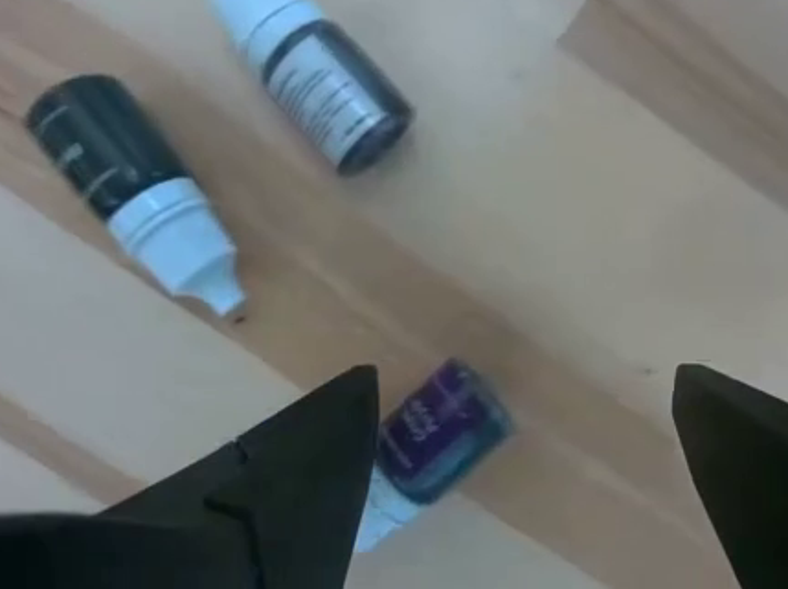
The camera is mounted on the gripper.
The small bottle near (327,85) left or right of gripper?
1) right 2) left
2) left
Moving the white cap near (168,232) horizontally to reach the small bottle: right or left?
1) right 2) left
1) right
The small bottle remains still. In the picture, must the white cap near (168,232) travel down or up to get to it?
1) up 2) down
1) up
